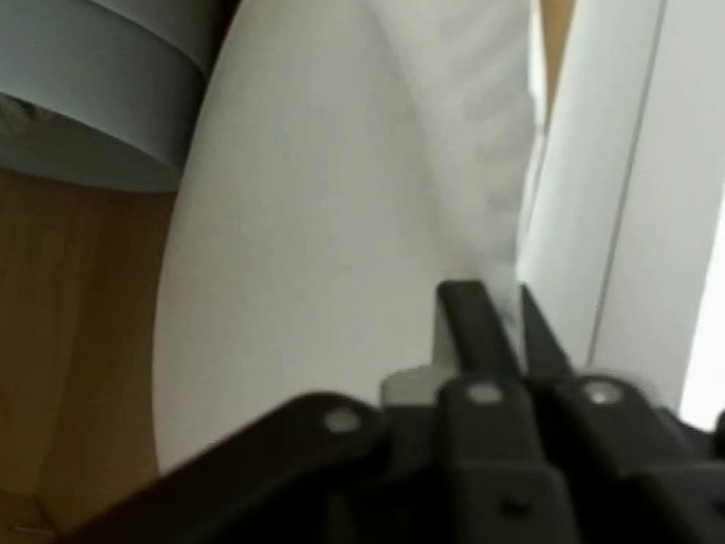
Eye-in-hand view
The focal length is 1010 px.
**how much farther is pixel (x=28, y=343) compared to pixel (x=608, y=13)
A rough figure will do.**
28 centimetres

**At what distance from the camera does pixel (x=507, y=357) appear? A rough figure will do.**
14 centimetres

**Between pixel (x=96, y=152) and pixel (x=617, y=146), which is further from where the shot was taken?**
pixel (x=96, y=152)

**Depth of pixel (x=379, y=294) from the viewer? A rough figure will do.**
19 centimetres

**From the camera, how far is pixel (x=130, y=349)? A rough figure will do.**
41 centimetres

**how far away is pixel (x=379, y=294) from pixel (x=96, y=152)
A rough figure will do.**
18 centimetres

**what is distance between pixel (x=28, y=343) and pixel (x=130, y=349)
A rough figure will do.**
8 centimetres

